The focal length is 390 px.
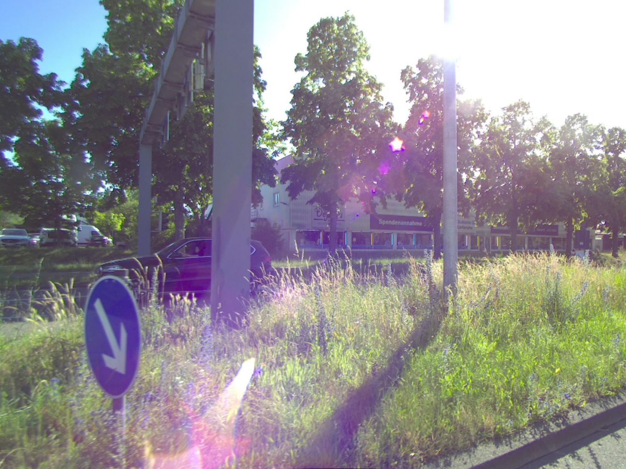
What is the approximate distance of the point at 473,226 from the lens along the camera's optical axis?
45544mm

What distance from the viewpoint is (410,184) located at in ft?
114

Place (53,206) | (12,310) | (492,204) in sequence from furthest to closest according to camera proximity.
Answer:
(492,204) → (53,206) → (12,310)

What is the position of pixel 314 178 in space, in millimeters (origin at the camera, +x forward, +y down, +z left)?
(27186, -3783, -155)

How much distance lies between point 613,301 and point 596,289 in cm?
36

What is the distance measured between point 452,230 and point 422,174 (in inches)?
890

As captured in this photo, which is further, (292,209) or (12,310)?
(292,209)

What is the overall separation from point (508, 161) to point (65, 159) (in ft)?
112

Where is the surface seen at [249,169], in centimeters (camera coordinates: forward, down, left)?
(543, -87, 88)

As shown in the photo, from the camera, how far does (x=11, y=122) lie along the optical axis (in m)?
20.0

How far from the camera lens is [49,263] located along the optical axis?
18.4 metres

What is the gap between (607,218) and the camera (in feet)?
132

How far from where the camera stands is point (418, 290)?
545cm

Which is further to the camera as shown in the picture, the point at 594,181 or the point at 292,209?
the point at 594,181

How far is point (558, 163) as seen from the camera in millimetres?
35165

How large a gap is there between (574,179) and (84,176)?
44666 mm

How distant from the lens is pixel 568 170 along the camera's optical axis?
38508mm

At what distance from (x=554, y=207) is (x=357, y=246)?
18013 mm

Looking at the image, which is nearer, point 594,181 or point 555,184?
point 555,184

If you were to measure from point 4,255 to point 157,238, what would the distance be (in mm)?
8555

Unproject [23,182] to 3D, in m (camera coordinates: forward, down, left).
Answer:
(23.05, -2.82, 16.36)

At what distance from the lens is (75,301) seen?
1015 centimetres

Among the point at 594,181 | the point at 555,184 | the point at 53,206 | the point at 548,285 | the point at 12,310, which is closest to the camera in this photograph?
the point at 548,285
